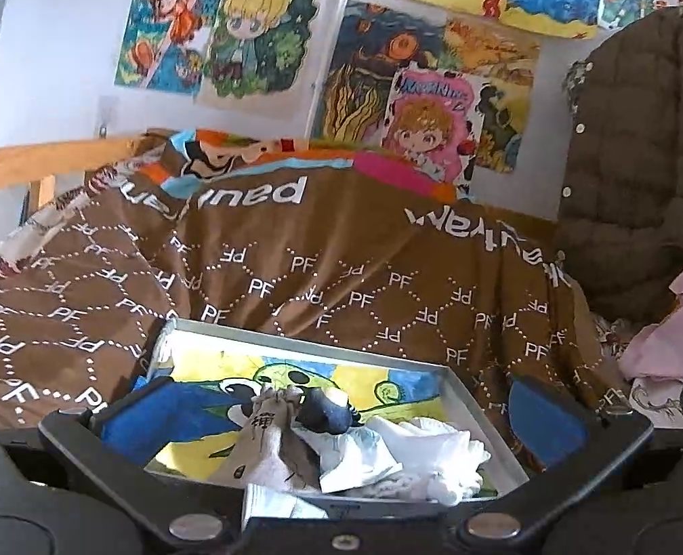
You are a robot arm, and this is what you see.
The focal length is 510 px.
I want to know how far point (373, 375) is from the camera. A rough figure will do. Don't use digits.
six hundred fifteen millimetres
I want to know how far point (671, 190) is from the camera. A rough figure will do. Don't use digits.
seven hundred eighty-seven millimetres
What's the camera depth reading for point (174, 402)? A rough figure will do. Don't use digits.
one hundred thirty-two millimetres
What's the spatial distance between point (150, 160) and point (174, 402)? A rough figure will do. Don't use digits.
nine hundred eighty-four millimetres
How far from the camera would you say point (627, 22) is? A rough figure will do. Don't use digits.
one thousand one hundred twenty-two millimetres
